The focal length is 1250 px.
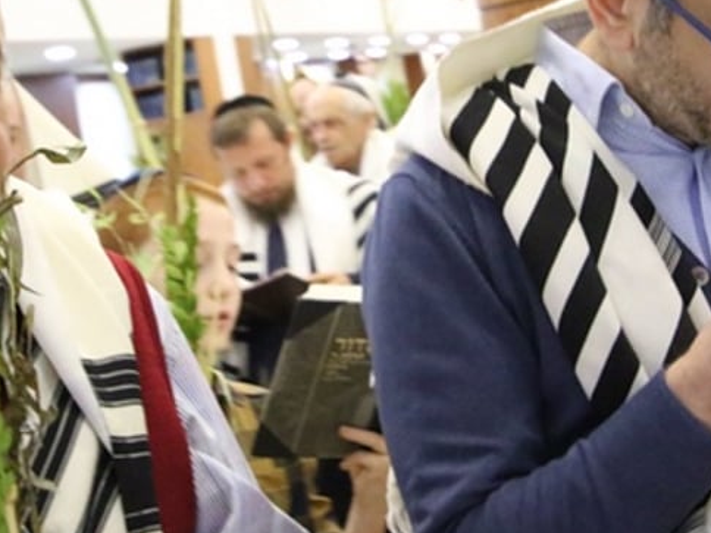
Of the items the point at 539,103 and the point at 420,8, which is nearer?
the point at 539,103

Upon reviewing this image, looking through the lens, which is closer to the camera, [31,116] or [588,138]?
[588,138]

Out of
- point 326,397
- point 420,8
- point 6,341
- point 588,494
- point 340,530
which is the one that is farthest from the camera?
point 420,8

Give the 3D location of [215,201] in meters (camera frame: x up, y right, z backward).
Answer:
(0.13, -0.28, -2.47)

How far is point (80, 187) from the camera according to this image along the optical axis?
2.14 metres

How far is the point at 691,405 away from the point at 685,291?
0.61 ft

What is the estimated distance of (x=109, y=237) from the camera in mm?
2109

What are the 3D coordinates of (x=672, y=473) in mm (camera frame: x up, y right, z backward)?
(-164, 252, -1020)

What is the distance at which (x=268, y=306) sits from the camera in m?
2.42

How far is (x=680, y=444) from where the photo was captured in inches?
39.8

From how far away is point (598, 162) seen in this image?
1.20 metres

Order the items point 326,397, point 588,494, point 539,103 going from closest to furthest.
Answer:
point 588,494
point 539,103
point 326,397

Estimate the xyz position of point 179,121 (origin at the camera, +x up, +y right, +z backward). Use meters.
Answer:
(0.22, -0.27, -1.91)

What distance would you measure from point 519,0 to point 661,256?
8.76ft

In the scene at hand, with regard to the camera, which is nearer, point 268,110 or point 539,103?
point 539,103

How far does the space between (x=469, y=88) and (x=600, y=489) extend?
1.52 ft

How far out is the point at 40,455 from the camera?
3.63 ft

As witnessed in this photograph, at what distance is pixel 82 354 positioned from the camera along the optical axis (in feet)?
3.85

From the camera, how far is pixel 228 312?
7.65ft

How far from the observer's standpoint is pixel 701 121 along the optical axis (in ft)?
3.89

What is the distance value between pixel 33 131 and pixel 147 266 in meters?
0.33

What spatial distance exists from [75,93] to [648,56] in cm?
1069

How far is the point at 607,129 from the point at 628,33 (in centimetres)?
10
